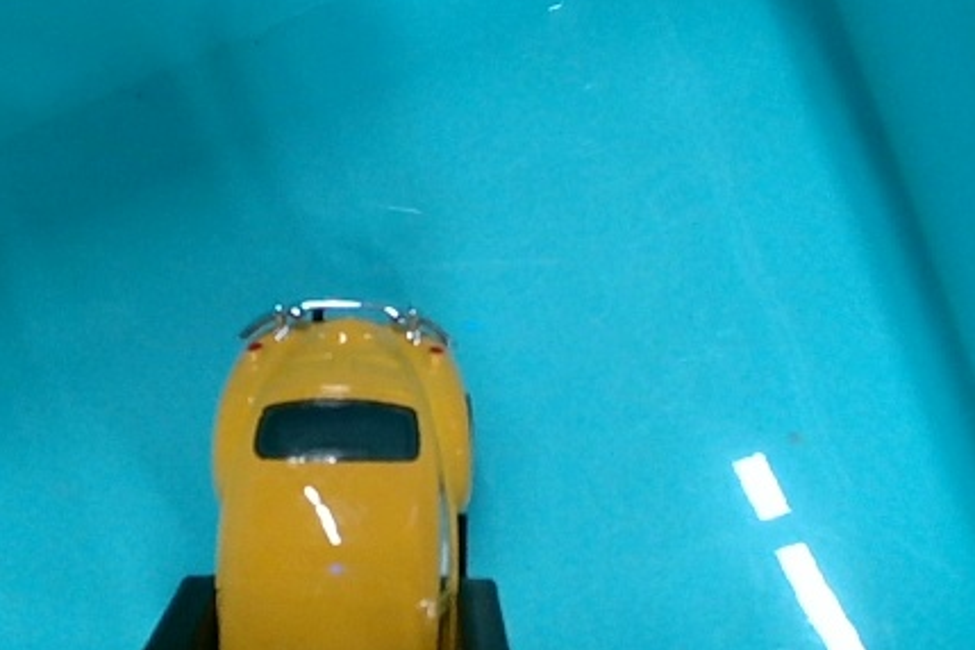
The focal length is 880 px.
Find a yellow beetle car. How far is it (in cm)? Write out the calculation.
Location: (342, 430)
Edge pixels: (218, 573), (458, 583)
Size in the image = √((458 − 218)² + (583 − 573)²) = 240 px
Actual size ≈ 4.0 cm
Depth = focal length × actual size / size in the image = 880 × 4.0 / 240 = 14.7 cm
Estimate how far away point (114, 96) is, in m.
0.205
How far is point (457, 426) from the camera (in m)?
0.162
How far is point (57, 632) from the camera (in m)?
0.210
